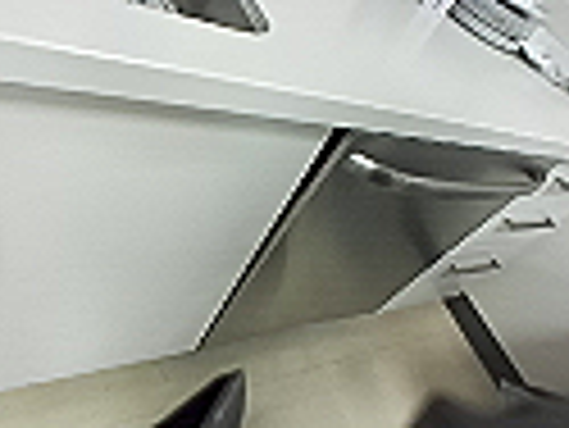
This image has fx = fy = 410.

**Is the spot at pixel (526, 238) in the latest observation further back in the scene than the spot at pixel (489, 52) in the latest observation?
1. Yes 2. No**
1

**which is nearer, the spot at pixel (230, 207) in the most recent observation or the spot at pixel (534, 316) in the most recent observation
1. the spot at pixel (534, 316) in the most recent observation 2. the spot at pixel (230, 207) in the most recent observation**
2

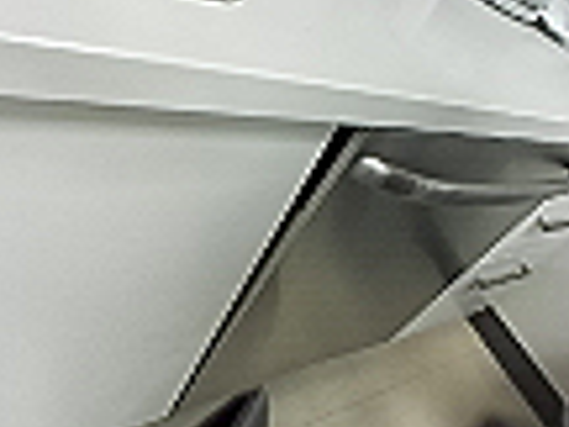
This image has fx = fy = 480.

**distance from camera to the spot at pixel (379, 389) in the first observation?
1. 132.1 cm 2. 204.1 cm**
1

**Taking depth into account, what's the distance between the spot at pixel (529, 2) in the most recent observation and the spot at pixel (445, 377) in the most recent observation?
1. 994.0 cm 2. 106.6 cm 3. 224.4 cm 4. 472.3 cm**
2

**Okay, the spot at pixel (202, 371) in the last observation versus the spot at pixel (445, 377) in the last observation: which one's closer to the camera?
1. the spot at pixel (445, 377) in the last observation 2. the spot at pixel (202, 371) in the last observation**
2

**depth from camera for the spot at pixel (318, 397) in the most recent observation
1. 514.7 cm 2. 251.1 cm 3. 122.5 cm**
3

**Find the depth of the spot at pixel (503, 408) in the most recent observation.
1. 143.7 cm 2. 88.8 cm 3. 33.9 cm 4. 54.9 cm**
1

